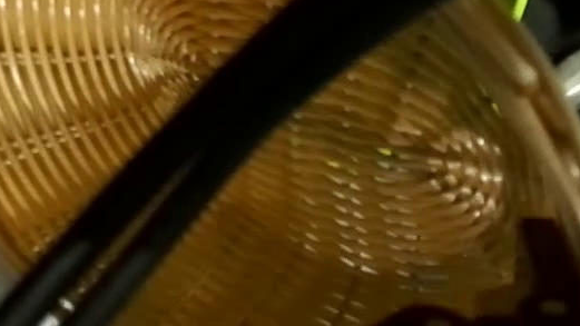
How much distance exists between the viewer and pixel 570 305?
0.122m

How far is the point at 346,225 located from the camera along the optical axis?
9.69 inches

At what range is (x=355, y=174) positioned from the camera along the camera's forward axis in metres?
0.235

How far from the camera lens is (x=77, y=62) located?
24.7 centimetres

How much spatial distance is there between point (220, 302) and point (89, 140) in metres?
0.062

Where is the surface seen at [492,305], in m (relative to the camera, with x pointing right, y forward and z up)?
(0.054, 0.214, -0.038)

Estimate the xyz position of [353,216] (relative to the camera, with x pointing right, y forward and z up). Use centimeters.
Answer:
(1.9, 24.3, -1.6)

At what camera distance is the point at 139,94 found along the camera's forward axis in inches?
10.07

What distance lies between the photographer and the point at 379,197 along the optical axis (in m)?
0.236

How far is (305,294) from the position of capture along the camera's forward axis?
0.249 metres

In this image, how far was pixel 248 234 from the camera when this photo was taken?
257 mm

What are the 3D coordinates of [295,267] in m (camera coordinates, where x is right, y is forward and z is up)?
(0.002, 0.253, -0.032)

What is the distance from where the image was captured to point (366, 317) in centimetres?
24.0
